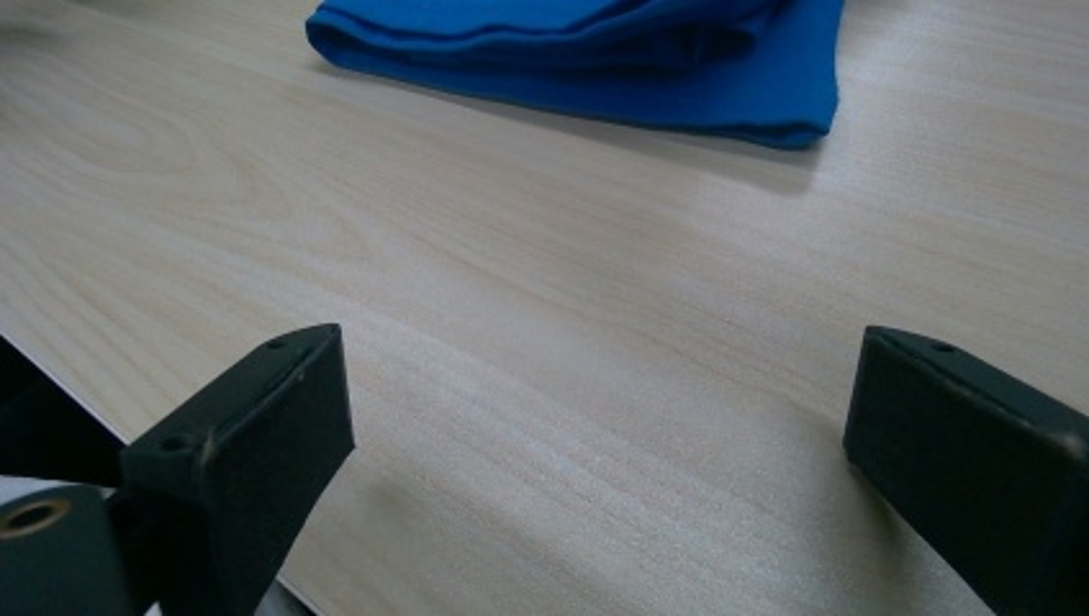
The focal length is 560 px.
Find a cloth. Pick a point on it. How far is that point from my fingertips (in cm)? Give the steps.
Where the fingertips would meet: at (587, 340), depth ≈ 11.2 cm
Cloth: at (604, 50), depth ≈ 15.4 cm
Forward = object depth - fingertip depth = 15.4 - 11.2 = 4.2 cm
Right of the fingertips ≈ 0.8 cm
Down from the fingertips ≈ -7.8 cm
Distance = √(forward² + right² + down²) = √(4.2² + 0.8² + (-7.8)²) = 8.9 cm
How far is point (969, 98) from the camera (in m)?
0.157
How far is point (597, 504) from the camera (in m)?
0.097
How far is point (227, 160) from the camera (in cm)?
16.8
